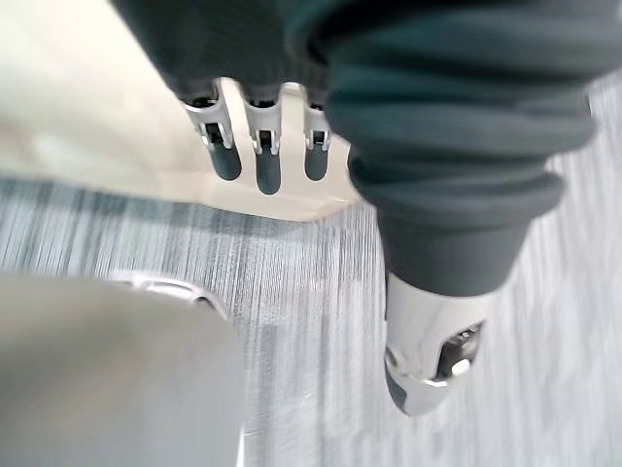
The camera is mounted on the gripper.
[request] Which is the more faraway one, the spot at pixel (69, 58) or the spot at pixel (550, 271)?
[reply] spot at pixel (550, 271)
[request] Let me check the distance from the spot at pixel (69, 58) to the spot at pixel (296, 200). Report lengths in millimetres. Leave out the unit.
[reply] 318
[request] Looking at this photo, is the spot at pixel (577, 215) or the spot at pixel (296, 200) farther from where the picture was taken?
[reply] spot at pixel (577, 215)
